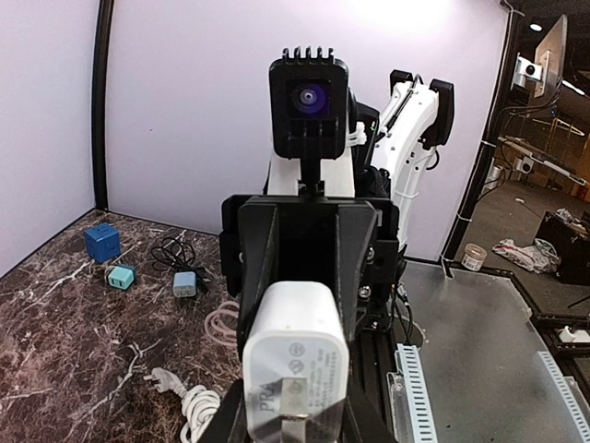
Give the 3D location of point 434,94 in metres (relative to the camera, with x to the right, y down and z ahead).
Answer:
(0.201, -0.175, 0.376)

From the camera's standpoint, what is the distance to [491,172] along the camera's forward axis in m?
0.682

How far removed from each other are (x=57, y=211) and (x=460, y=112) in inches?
40.65

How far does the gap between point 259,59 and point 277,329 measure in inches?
27.92

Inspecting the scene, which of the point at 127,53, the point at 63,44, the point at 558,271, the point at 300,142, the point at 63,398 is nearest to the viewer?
the point at 300,142

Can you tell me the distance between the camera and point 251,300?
4.43 inches

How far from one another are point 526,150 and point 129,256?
100.9cm

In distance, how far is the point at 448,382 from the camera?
17.60 inches

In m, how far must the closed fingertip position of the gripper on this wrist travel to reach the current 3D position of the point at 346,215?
0.085

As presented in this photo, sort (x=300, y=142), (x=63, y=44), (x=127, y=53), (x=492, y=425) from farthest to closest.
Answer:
(x=127, y=53), (x=63, y=44), (x=492, y=425), (x=300, y=142)

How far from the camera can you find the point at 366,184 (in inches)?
10.73

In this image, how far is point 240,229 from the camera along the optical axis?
0.476 feet

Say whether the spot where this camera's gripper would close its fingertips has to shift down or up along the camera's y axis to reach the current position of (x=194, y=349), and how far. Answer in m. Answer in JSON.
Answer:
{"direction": "down", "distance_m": 0.143}

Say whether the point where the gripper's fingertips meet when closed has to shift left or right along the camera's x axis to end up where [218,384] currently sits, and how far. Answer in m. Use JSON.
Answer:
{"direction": "left", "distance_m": 0.100}

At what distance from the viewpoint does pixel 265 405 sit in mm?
76

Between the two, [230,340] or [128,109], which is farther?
[128,109]

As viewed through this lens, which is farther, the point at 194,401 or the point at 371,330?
the point at 371,330

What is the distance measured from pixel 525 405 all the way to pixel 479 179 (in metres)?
0.536

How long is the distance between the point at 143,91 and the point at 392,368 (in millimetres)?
841

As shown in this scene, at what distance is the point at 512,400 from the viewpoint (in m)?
0.405

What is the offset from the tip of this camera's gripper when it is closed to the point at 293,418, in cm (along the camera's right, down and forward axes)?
(-0.1, -0.2, -1.9)

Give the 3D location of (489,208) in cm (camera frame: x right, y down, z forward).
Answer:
(279.9, -20.6, 377.9)

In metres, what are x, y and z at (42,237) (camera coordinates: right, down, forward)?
(-0.603, 0.036, 0.619)

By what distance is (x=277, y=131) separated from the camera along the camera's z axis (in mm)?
158

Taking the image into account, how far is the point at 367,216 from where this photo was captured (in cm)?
14.8

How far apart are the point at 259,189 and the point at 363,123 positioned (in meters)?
0.575

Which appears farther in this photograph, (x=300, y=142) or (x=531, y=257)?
(x=531, y=257)
